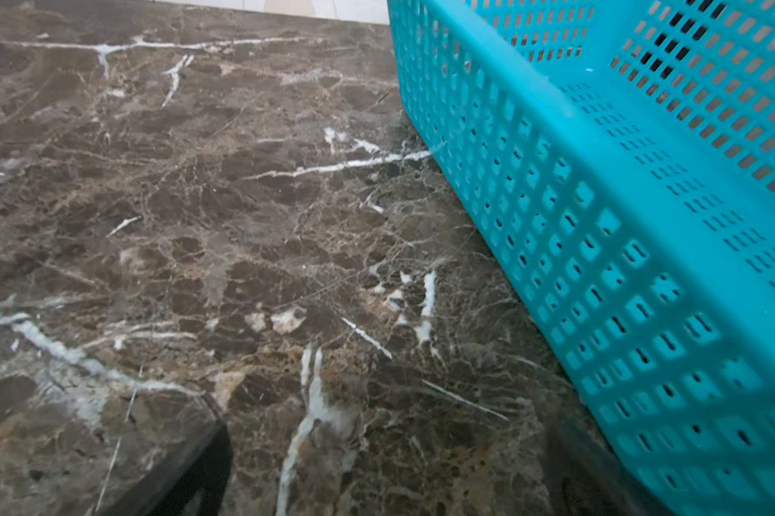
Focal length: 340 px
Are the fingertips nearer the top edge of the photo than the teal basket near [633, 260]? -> no
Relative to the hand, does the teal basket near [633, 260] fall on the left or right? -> right
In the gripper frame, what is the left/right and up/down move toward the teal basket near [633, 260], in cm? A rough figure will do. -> right by 7 cm, up by 4 cm
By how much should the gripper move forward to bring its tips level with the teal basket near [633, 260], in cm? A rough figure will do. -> 2 cm
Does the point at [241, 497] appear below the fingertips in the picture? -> yes
